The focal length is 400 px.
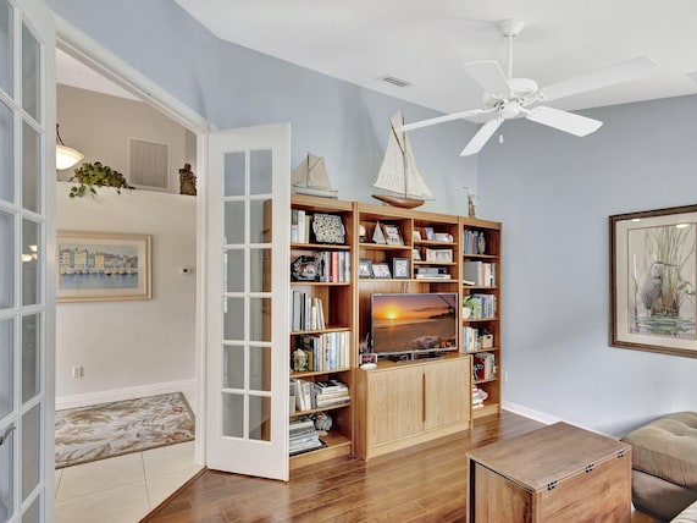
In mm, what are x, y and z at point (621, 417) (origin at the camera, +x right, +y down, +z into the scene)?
(2212, 1260, 3310)

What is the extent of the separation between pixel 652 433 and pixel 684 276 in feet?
3.95

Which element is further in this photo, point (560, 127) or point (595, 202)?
point (595, 202)

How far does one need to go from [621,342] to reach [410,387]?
5.79 ft

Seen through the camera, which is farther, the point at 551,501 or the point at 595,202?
the point at 595,202

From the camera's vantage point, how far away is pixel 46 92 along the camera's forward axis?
1383mm

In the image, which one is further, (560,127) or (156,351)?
(156,351)

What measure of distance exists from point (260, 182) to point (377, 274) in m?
1.23

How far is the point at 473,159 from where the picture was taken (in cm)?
440

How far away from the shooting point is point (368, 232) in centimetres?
349

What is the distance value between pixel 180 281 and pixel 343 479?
9.66ft

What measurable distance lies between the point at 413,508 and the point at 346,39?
3.02 meters

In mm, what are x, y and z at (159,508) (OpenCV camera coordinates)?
(-1092, 1424, 2285)

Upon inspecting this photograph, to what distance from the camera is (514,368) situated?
404 cm

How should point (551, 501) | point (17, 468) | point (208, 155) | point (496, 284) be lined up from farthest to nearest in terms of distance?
1. point (496, 284)
2. point (208, 155)
3. point (551, 501)
4. point (17, 468)

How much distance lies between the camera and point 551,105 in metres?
3.55

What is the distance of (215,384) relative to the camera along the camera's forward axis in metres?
2.70

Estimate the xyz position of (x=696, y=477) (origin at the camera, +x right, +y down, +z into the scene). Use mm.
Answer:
(1845, 1144, 2181)

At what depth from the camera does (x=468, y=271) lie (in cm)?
403

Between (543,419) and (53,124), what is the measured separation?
421 centimetres

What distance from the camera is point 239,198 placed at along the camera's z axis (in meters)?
2.69

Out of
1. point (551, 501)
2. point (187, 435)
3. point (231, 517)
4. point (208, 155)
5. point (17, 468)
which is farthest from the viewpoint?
point (187, 435)

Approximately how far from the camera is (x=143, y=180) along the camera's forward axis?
4575mm
